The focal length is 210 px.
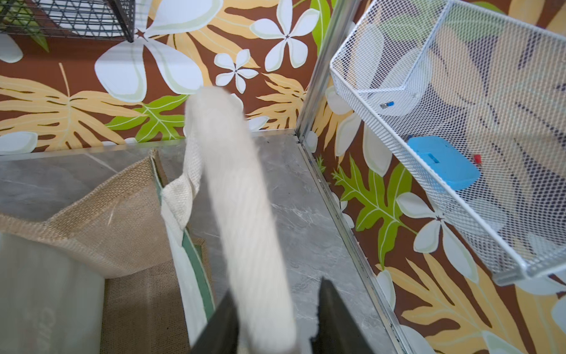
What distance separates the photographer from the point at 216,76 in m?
0.452

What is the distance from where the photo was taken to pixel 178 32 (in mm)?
367

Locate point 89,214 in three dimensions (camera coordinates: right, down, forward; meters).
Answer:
(-0.177, 0.032, 0.185)

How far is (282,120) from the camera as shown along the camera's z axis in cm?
62.4

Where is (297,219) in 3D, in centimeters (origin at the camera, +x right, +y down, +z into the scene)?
(3.2, 8.7, 46.8)

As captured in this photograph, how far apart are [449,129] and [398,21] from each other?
5.89 inches

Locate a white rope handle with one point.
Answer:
(237, 199)

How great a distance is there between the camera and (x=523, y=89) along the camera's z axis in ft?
0.740

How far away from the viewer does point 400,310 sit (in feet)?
1.405

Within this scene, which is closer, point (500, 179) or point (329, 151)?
point (500, 179)

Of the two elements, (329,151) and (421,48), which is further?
(329,151)

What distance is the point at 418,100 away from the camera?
0.332 meters

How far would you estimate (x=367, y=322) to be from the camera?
38.5 cm

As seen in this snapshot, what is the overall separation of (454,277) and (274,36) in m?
0.504

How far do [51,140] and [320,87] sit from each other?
619mm

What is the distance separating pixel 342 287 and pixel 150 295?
33.2 cm

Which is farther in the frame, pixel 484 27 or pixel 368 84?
pixel 368 84

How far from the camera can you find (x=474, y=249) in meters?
0.174
